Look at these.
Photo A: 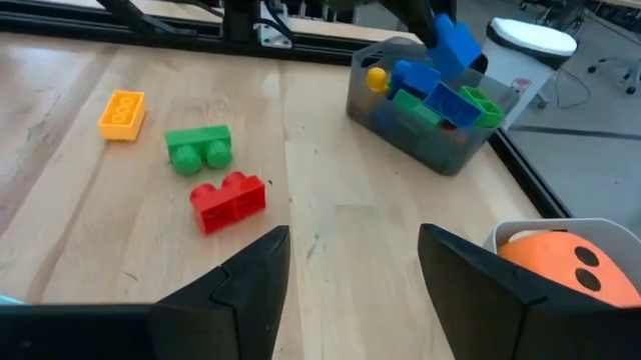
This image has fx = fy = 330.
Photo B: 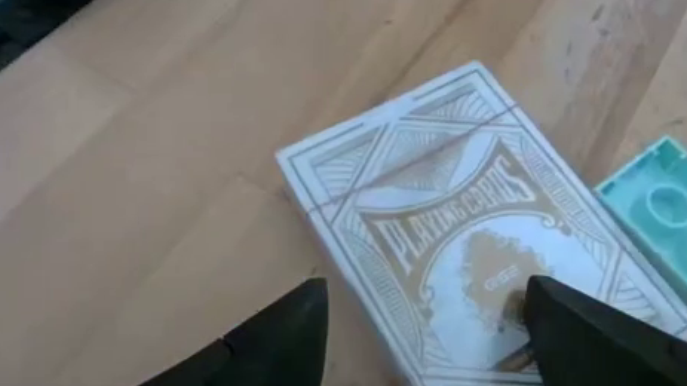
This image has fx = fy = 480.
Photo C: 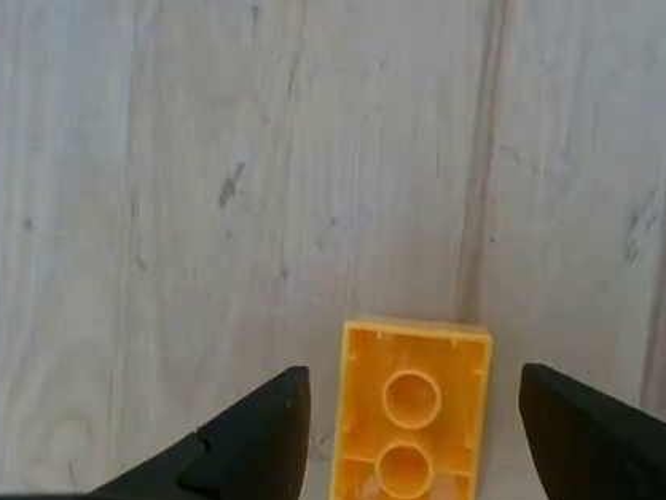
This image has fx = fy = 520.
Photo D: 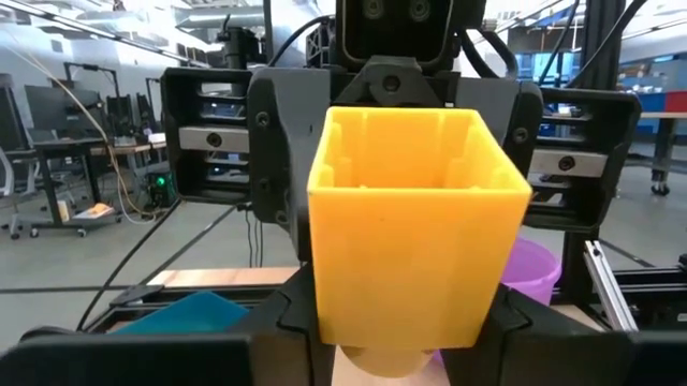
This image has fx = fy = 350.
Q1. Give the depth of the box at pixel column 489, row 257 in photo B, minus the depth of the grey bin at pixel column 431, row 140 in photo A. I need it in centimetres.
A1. -27.8 centimeters

